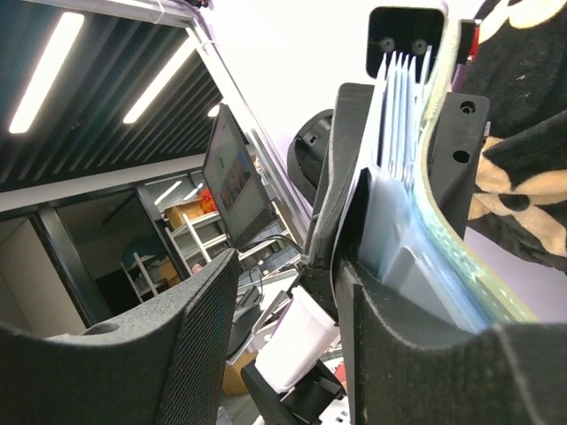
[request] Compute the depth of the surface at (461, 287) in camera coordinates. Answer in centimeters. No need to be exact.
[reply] Approximately 9 cm
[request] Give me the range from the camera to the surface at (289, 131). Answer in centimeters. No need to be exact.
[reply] Approximately 69 cm
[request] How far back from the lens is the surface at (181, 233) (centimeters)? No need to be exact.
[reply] Approximately 438 cm
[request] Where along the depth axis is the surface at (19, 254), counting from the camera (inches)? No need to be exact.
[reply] Approximately 162 in
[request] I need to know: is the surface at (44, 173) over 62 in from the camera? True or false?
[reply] True
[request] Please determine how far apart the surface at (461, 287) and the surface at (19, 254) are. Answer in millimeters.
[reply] Approximately 4920 mm
